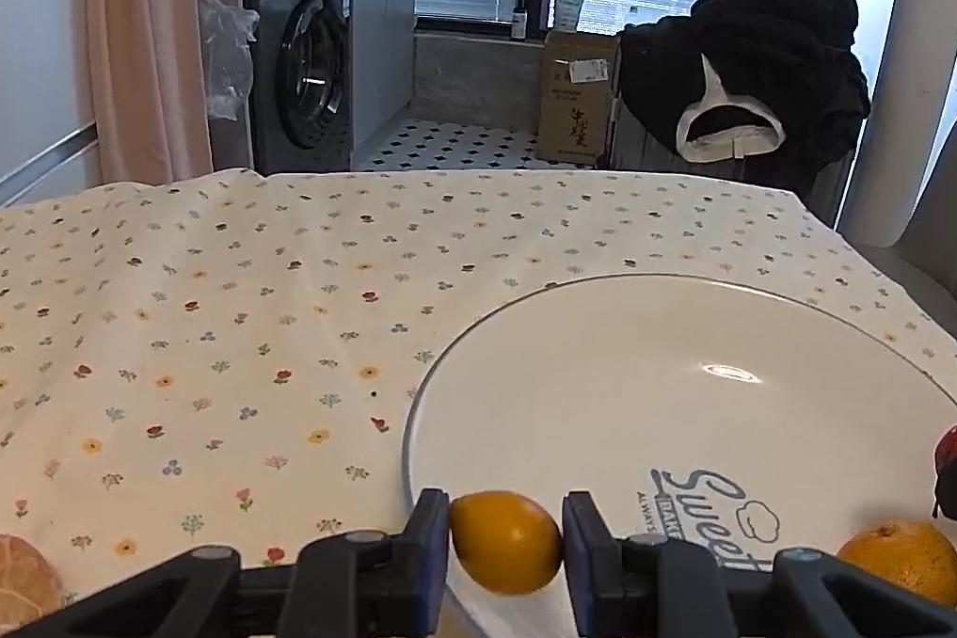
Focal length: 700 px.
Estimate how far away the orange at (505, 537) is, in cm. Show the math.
Physical size ~ 2.1 cm
Edges: (505, 491), (505, 594)
Apparent size = 594 - 491 = 103 px
Depth = focal length * physical size / apparent size = 700 * 2.1 / 103 = 14.3 cm
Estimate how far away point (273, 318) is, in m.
0.300
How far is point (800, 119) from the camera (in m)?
1.016
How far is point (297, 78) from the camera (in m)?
1.619
